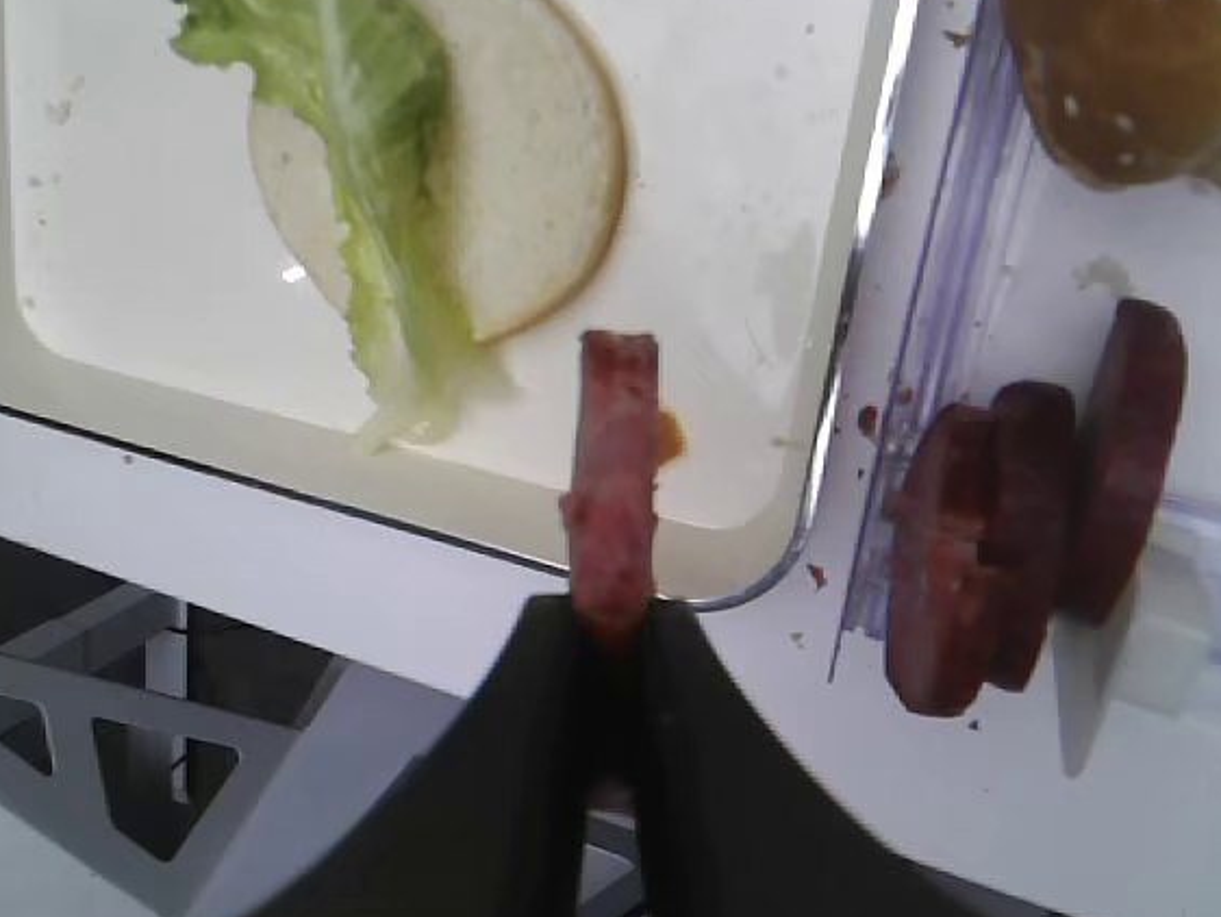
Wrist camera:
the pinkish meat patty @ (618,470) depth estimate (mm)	117
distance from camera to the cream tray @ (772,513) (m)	0.251
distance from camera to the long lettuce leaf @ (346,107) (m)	0.218
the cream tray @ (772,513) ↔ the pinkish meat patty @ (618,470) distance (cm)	14.1
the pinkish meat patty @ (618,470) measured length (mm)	36
